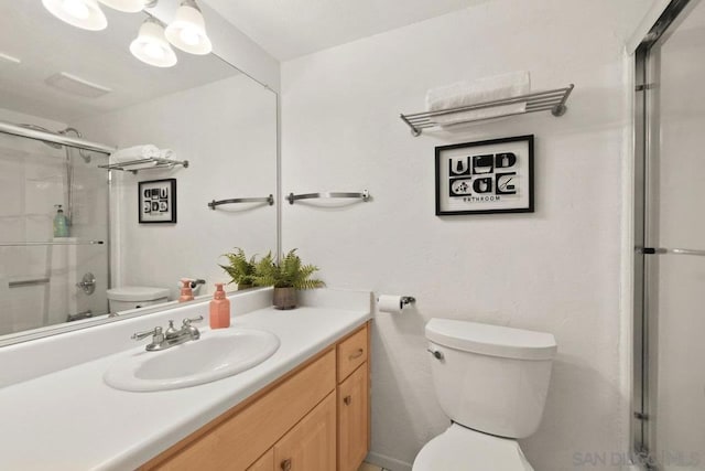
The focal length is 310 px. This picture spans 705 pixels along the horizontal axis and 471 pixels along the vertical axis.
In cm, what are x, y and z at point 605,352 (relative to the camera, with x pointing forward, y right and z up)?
(119, 96, -44)

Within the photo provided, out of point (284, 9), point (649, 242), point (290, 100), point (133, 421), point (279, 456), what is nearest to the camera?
point (133, 421)

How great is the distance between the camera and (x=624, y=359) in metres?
1.16

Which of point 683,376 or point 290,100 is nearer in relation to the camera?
point 683,376

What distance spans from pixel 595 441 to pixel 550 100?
4.33 ft

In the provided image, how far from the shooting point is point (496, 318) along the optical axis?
1.34 metres

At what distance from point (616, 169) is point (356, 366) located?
4.25ft

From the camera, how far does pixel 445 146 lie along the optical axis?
55.6 inches

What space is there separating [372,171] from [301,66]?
76 centimetres

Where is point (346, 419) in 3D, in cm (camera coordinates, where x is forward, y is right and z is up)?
(130, -3, -76)

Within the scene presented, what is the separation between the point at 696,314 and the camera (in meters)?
0.87

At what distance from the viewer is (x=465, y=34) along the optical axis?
55.0 inches

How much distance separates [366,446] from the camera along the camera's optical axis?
1.50 m

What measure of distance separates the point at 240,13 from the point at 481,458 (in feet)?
6.63

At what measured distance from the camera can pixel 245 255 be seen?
1635mm

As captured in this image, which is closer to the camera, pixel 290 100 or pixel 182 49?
pixel 182 49

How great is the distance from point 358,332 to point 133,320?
87 cm

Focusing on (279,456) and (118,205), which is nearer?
(279,456)

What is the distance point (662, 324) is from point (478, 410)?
0.67 metres

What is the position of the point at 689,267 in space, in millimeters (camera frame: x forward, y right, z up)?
(907, 973, -92)

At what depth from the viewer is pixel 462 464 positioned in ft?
3.26

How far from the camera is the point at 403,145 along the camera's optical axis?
150 cm

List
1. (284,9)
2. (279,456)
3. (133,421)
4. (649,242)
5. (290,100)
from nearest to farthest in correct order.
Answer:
(133,421) < (279,456) < (649,242) < (284,9) < (290,100)
